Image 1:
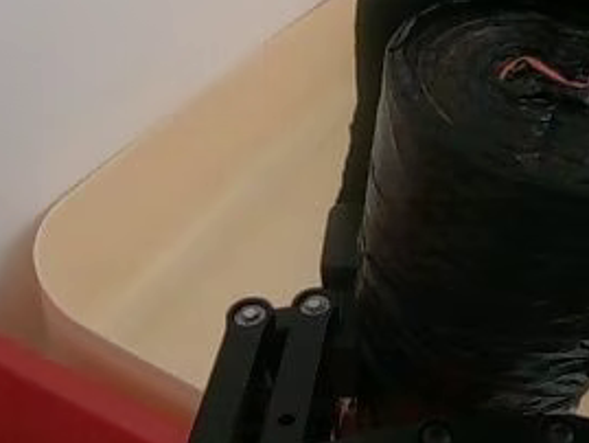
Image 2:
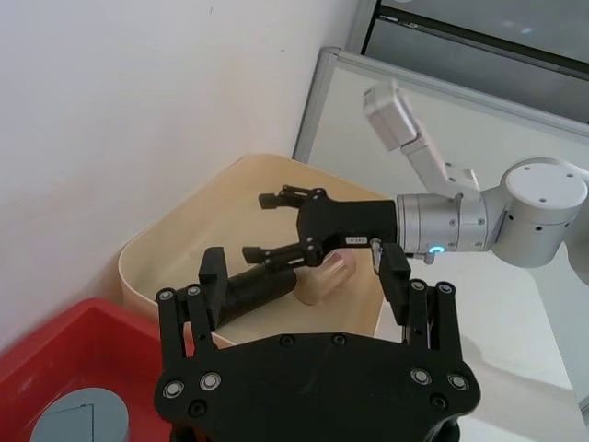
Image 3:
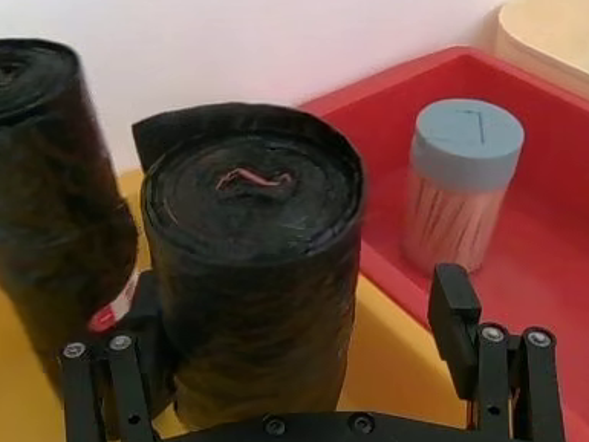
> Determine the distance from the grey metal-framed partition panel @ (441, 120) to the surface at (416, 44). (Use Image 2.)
0.313 m
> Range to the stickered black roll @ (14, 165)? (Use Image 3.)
0.150 m
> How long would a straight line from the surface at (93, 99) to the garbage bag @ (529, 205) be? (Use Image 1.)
0.282 m
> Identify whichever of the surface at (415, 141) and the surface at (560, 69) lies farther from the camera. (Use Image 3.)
the surface at (560, 69)
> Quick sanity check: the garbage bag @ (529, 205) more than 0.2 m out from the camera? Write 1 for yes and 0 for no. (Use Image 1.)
0
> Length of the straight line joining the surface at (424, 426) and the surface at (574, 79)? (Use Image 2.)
1.092 m
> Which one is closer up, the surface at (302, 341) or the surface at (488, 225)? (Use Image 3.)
the surface at (302, 341)
